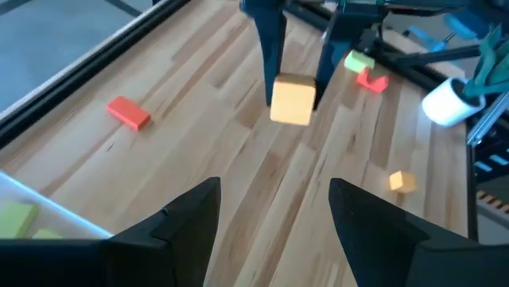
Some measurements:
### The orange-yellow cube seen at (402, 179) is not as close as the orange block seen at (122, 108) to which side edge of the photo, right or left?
left

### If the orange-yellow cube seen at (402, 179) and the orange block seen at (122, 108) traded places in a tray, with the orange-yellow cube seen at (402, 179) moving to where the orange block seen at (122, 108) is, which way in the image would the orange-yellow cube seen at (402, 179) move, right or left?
left

